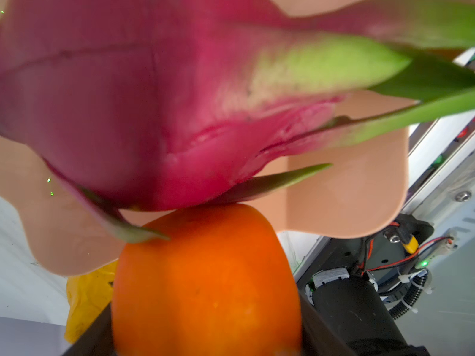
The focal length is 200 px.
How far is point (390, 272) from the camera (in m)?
0.221
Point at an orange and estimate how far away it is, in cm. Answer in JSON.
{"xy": [205, 297], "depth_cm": 5.7}
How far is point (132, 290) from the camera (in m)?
0.063
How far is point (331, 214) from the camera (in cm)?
10.0
